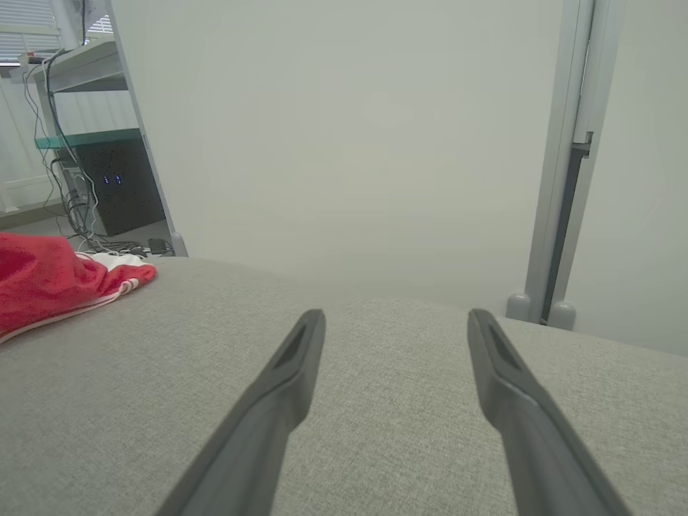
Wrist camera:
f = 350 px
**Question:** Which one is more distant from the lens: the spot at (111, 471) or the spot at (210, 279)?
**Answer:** The spot at (210, 279).

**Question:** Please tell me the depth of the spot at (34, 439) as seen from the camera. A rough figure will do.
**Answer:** I'd estimate 8 in.

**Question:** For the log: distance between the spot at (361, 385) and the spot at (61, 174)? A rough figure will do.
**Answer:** About 73 in, straight-line.

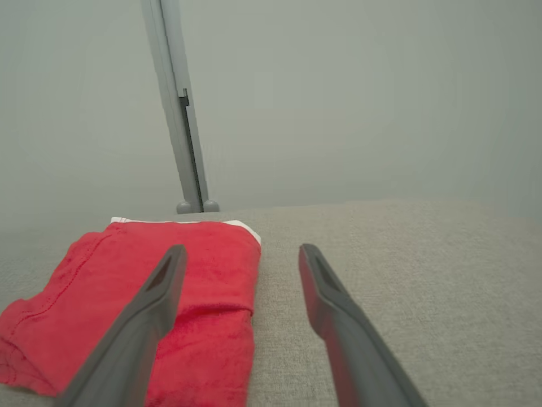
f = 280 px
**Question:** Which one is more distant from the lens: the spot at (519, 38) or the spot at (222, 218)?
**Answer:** The spot at (519, 38).

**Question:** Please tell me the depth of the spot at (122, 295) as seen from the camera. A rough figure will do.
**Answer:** I'd estimate 7 in.

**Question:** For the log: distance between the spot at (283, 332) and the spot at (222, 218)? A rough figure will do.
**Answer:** About 8 in, straight-line.

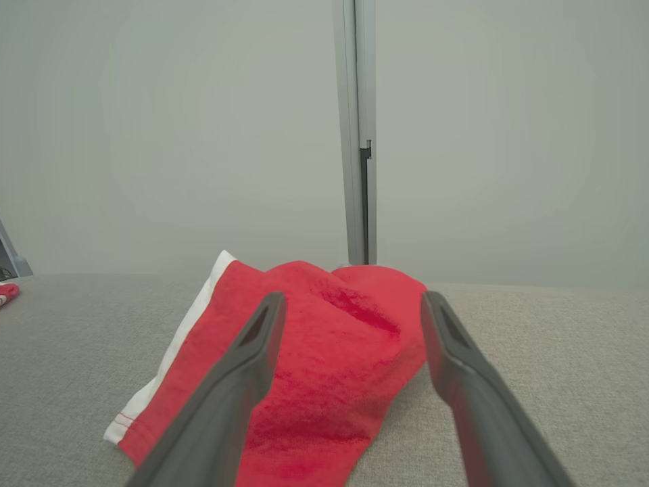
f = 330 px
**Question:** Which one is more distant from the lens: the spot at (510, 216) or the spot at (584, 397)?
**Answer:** The spot at (510, 216).

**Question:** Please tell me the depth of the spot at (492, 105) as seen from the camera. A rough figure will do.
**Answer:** I'd estimate 22 in.

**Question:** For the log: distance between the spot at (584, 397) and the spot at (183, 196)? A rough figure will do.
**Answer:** About 31 in, straight-line.

